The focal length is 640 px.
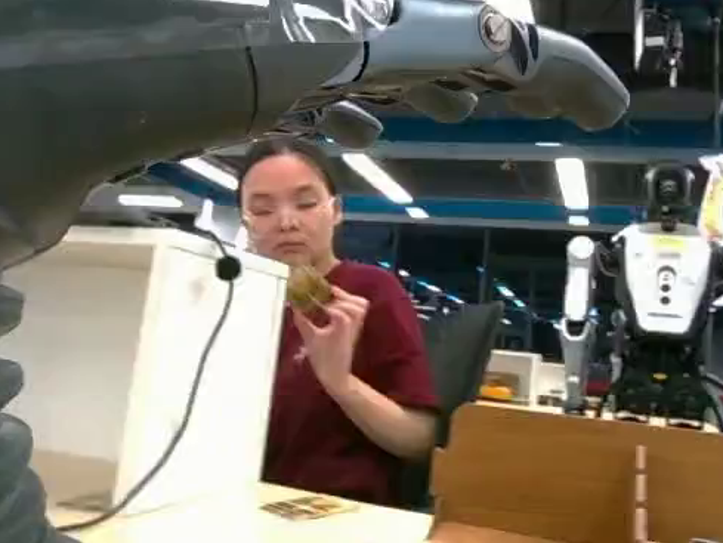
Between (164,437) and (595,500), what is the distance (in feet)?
1.359

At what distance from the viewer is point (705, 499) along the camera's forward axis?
29.2 cm

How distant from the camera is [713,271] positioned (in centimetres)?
188.8

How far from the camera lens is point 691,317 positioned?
1.854m

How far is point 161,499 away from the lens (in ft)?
1.991

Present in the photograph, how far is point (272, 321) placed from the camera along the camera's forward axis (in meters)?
0.747

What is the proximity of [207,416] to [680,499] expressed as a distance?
474mm

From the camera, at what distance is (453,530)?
0.332 meters

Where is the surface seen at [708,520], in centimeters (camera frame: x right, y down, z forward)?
(17.0, 12.3, 29.0)

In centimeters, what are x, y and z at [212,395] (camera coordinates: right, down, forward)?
(-14.5, 12.3, 66.0)

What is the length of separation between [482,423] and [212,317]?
37.7 cm

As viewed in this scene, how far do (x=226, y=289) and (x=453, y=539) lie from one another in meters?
0.408

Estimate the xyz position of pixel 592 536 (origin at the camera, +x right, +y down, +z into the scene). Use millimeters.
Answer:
(118, 136, 312)

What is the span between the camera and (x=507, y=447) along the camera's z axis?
0.333m

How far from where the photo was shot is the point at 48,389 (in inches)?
35.13

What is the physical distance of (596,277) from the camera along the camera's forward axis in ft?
6.856

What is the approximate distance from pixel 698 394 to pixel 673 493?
1.850 m

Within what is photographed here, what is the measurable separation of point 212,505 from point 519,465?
400 mm
